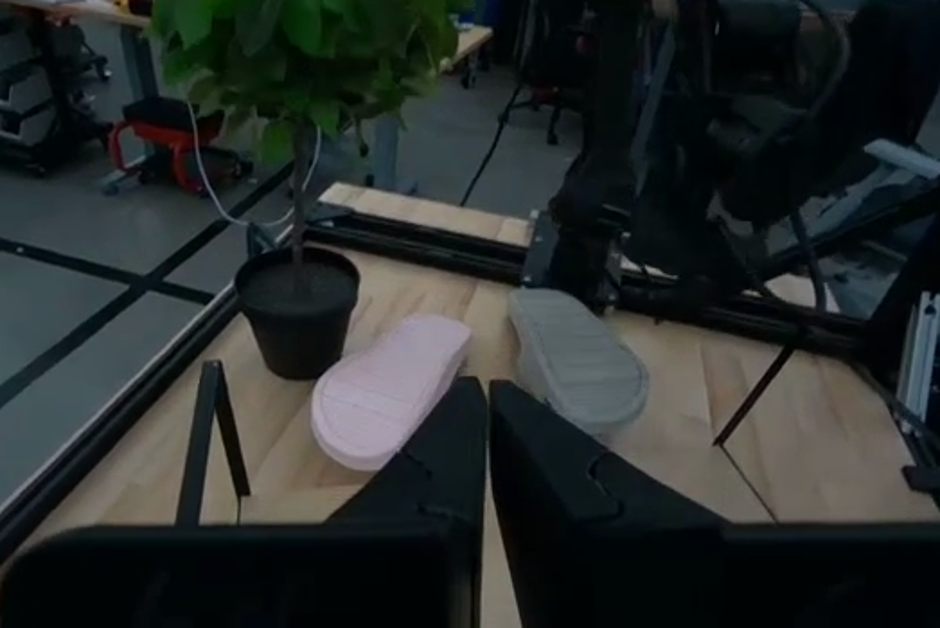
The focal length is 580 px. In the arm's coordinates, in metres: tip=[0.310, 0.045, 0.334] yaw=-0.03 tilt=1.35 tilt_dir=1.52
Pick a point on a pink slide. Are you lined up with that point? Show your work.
Pink slide: pixel (380, 391)
Spot straight below the gripper: below the image
Gap right in the image ≈ -0.033 m
Gap up in the image ≈ 0.303 m
Image right, in the arm's axes = (cos(yaw), sin(yaw)) = (cos(-0.03), sin(-0.03)) = (1.000, -0.030)
Image up, in the arm's axes = (-sin(yaw), cos(yaw)) = (0.030, 1.000)
Move = gap right * image right + gap up * image up = -0.033 * (1.000, -0.030) + 0.303 * (0.030, 1.000) = (-0.024, 0.304) m
Goal = tip + move = (0.310, 0.045) + (-0.024, 0.304) = (0.286, 0.349) m
Distance to move = sqrt((-0.024)^2 + 0.304^2) = 0.305 m
Lined up (within 0.02 m)? 0.305 >= 0.02, so no
